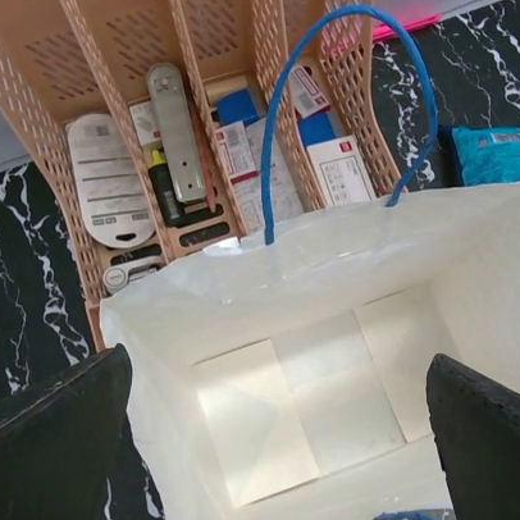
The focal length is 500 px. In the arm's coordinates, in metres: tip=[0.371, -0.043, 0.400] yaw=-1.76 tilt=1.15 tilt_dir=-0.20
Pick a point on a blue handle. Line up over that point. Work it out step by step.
Blue handle: at (357, 9)
Going straight down, the gripper lands at: (270, 421)
Offset right in the picture ≈ 0.033 m
Offset up in the picture ≈ 0.151 m
Picture right, in the arm's axes = (cos(yaw), sin(yaw)) = (cos(-1.76), sin(-1.76)) = (-0.188, -0.982)
Picture up, in the arm's axes = (-sin(yaw), cos(yaw)) = (0.982, -0.188)
Move = offset right · picture right + offset up · picture up = 0.033 · (-0.188, -0.982) + 0.151 · (0.982, -0.188) = (0.142, -0.061) m
Target = tip + move = (0.371, -0.043) + (0.142, -0.061) = (0.513, -0.104) m
Distance to move = √(0.142² + (-0.061)²) = 0.155 m
Lined up to begin with (within 0.02 m)? 0.155 ≥ 0.02, so no
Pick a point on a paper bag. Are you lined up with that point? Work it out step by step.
Paper bag: at (283, 354)
Going straight down, the gripper lands at: (270, 421)
Offset right in the picture ≈ 0.013 m
Offset up in the picture ≈ 0.070 m
Picture right, in the arm's axes = (cos(yaw), sin(yaw)) = (cos(-1.76), sin(-1.76)) = (-0.188, -0.982)
Picture up, in the arm's axes = (-sin(yaw), cos(yaw)) = (0.982, -0.188)
Move = offset right · picture right + offset up · picture up = 0.013 · (-0.188, -0.982) + 0.070 · (0.982, -0.188) = (0.066, -0.026) m
Target = tip + move = (0.371, -0.043) + (0.066, -0.026) = (0.437, -0.069) m
Distance to move = √(0.066² + (-0.026)²) = 0.071 m
Lined up (within 0.02 m)? 0.071 ≥ 0.02, so no
